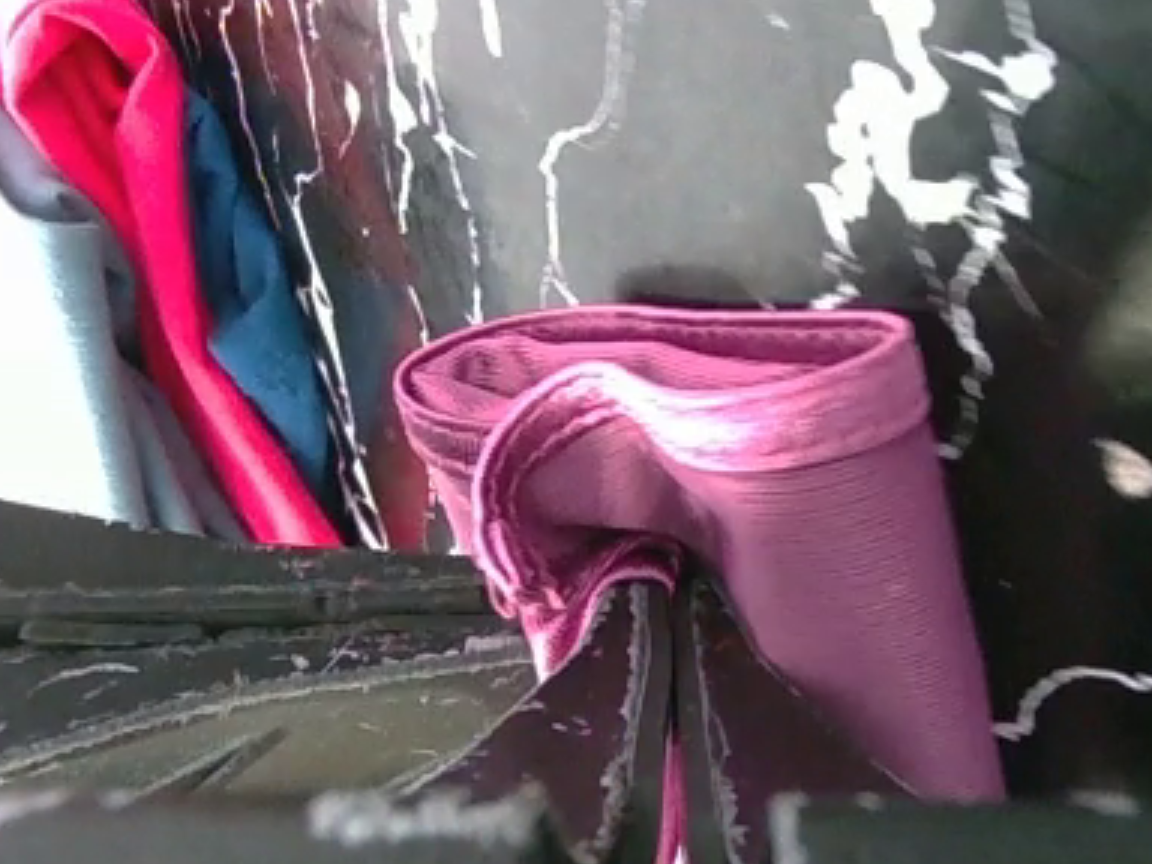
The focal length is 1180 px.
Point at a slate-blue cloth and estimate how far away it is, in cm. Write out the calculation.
Pixel: (259, 340)
Edge pixels: (188, 95), (294, 464)
Apparent span = √((294 - 188)² + (464 - 95)²) = 384 px
Actual span ≈ 8.8 cm
Distance from the camera = focal length · actual span / apparent span = 1180 · 8.8 / 384 = 27.0 cm
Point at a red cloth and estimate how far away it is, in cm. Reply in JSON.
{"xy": [37, 31], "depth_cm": 24.0}
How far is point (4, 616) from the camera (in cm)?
11.4
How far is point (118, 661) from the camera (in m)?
0.12
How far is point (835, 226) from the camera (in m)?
0.11
